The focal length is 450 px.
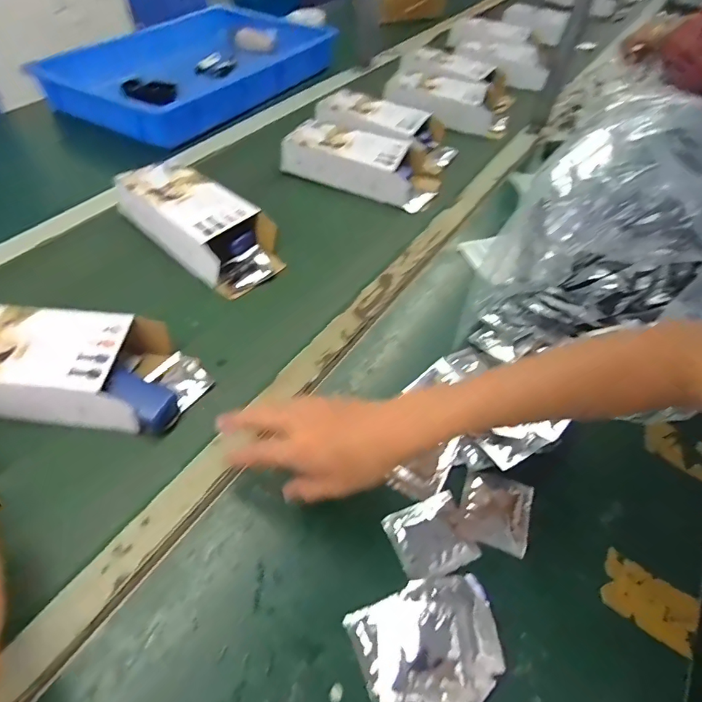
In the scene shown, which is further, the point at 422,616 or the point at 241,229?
the point at 241,229

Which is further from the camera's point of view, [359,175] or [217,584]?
[359,175]

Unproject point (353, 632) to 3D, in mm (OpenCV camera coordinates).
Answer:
(2, 222, 357)

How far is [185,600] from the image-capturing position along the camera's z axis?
0.37 m

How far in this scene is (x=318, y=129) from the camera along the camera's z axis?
739 mm

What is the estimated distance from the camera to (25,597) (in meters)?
0.37

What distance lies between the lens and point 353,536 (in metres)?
0.40

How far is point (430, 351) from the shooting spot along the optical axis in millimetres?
551

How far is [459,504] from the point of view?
43.0cm

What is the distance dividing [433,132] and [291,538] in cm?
74.6

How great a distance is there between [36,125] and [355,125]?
1.27 meters

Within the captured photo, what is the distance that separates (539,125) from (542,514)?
772mm

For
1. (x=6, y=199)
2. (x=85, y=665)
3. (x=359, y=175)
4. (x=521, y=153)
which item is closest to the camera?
(x=85, y=665)

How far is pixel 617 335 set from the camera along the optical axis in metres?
0.36

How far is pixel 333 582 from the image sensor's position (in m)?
0.38

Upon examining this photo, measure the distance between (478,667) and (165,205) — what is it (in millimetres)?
614

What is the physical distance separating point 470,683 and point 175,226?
57.2cm

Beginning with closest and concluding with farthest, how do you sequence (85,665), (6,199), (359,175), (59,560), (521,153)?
(85,665) < (59,560) < (359,175) < (521,153) < (6,199)

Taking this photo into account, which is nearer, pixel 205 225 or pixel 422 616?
pixel 422 616

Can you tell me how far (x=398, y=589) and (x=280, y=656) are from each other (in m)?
0.10

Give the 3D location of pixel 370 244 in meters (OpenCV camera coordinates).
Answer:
(0.032, -0.174, 0.741)

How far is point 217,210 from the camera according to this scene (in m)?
0.60

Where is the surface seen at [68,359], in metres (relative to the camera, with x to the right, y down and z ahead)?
(-0.278, 0.008, 0.444)
